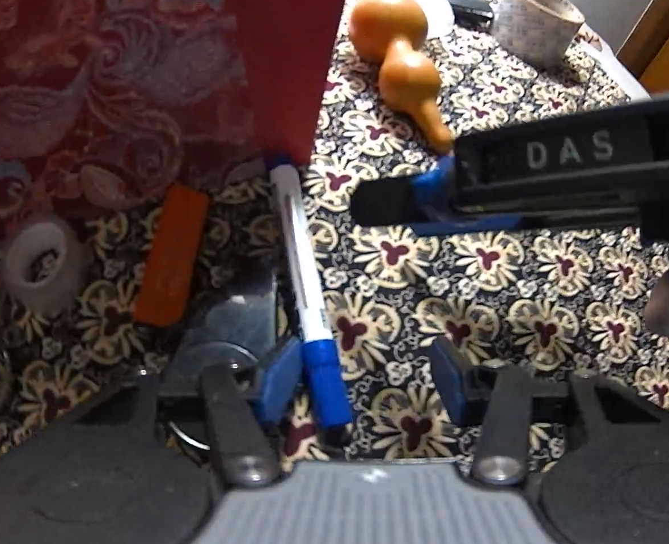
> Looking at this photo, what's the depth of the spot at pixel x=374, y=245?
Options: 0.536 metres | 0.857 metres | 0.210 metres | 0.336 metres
0.210 metres
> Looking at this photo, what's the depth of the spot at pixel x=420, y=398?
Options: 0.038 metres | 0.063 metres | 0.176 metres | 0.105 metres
0.176 metres
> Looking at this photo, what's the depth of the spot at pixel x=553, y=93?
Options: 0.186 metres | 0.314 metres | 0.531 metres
0.314 metres
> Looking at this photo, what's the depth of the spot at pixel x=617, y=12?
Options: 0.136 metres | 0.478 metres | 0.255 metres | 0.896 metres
0.896 metres
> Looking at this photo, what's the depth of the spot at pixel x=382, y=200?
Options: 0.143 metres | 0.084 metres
0.143 metres
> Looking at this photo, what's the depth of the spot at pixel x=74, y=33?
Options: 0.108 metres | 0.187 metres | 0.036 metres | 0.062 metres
0.108 metres
